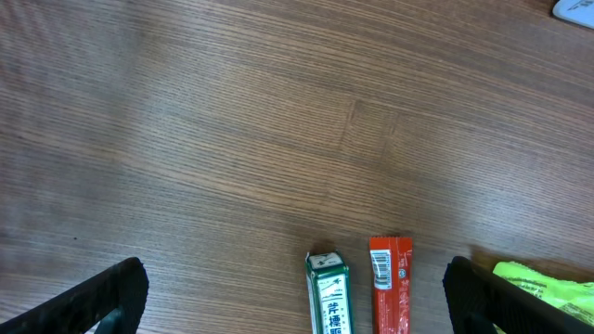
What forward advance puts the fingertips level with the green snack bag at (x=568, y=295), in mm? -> Looks like 116 mm.
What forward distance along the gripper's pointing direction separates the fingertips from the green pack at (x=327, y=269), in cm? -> 9.7 cm or so.
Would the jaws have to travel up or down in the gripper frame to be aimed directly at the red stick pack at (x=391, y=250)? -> Move down.
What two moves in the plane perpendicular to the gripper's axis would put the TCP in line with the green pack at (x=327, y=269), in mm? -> Move 23 mm to the right and 94 mm down.
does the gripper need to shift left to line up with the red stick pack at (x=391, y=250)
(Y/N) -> N
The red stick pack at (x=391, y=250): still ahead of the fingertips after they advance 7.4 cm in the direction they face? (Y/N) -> Y
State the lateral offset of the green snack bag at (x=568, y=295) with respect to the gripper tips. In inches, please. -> Looks like 9.4 in to the right.
